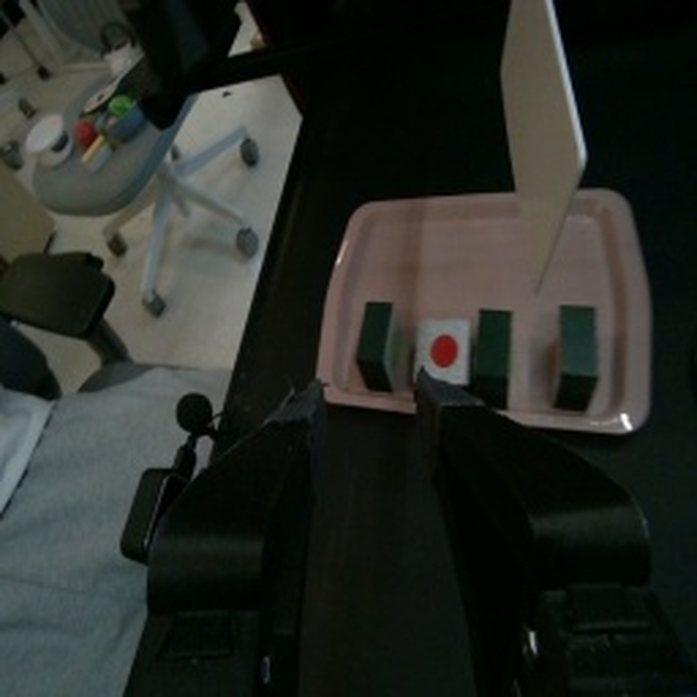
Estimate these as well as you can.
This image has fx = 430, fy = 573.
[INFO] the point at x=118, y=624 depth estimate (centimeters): 33.8
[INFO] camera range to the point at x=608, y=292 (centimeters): 31.6
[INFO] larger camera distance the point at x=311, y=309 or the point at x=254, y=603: point at x=311, y=309
